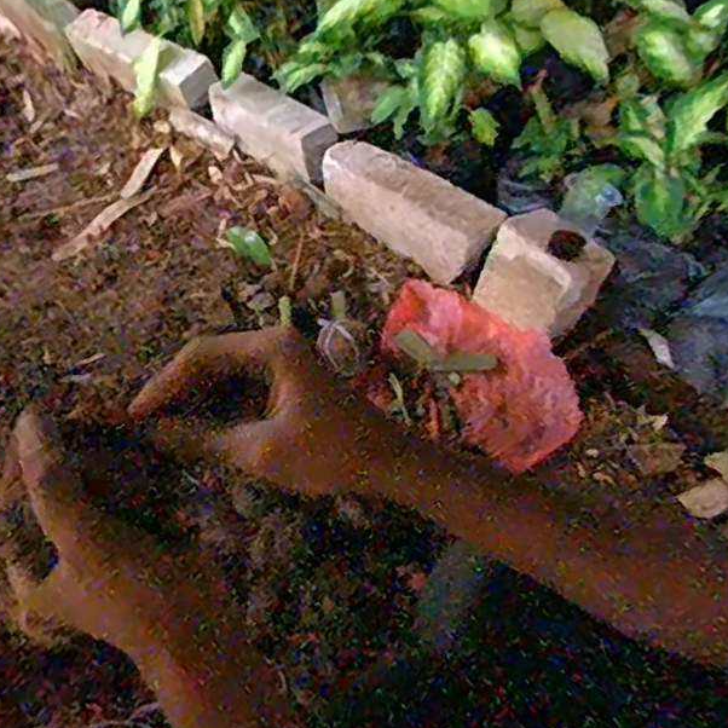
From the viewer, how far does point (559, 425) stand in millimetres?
956

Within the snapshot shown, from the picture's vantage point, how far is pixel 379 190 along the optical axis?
43.47 inches

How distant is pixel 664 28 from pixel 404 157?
1.394 ft

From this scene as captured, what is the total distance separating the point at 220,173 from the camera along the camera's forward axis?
1.293 metres

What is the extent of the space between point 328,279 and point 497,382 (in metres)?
0.324

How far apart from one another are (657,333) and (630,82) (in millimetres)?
352

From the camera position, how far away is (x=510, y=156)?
1095 millimetres

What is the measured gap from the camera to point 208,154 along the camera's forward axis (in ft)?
4.324

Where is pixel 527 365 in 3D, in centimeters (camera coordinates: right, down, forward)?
(23.0, 0.2, 101.0)

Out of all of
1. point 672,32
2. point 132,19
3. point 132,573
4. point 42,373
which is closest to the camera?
point 132,573

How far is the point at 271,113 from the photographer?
1.227 m

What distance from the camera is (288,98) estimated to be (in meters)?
1.245

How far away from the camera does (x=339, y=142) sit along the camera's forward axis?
1182 mm

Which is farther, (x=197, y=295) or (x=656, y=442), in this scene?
(x=197, y=295)

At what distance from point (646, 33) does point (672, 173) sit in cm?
18.9

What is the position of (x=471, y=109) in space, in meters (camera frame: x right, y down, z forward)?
(0.156, -0.371, 1.049)

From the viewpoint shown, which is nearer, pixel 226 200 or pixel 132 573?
pixel 132 573

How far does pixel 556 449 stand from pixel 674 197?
358 millimetres

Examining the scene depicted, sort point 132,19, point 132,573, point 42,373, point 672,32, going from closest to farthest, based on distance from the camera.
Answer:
point 132,573, point 672,32, point 42,373, point 132,19

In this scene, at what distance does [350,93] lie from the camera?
3.759 feet

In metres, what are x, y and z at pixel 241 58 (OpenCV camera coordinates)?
(-0.207, -0.515, 1.212)

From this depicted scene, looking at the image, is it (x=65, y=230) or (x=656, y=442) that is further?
(x=65, y=230)

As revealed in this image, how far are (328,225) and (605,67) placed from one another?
48.2 centimetres
